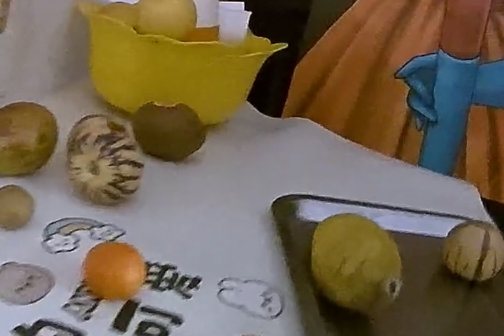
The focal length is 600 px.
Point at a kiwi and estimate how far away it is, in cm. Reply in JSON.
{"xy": [169, 130], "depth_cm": 49.3}
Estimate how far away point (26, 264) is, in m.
0.318
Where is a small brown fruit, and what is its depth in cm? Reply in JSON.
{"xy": [12, 206], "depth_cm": 34.1}
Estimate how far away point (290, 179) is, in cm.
53.6
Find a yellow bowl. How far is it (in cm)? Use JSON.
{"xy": [171, 68], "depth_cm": 53.0}
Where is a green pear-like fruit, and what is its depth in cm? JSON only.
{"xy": [354, 261], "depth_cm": 33.0}
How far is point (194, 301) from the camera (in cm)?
32.7
